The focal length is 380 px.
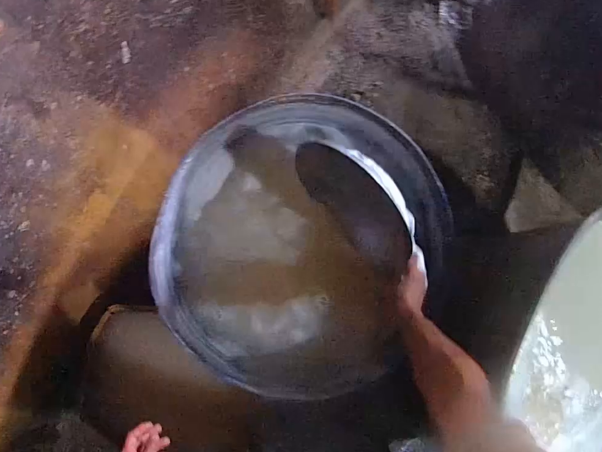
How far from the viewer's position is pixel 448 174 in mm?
1408

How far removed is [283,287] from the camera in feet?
2.637

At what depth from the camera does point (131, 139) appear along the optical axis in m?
0.649

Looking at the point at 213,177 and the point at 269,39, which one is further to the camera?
the point at 269,39

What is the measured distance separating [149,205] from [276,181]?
343 mm

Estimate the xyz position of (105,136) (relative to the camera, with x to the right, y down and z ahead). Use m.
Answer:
(-0.332, -0.148, 0.571)

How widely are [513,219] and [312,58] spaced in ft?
3.204

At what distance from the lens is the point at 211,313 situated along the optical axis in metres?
0.789

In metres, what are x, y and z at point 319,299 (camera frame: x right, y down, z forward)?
(0.040, 0.152, 0.772)

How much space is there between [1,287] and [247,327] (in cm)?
51.7

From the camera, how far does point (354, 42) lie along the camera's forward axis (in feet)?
4.455

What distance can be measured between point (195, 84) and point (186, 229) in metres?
0.319

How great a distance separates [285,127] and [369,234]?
283mm

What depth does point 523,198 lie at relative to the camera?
4.190 ft

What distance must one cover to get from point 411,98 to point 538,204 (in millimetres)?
655

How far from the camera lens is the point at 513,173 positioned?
1.304 meters

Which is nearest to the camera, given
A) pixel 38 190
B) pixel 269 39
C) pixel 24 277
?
pixel 38 190

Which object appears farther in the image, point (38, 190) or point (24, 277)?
point (24, 277)

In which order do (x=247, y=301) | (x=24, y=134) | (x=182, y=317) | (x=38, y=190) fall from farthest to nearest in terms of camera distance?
1. (x=247, y=301)
2. (x=182, y=317)
3. (x=38, y=190)
4. (x=24, y=134)

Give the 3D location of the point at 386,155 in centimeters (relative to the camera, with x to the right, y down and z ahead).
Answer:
(19.0, -15.0, 80.3)

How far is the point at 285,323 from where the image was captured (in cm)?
77.6

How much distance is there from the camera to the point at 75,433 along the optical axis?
1.052 metres

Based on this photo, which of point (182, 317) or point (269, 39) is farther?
point (269, 39)
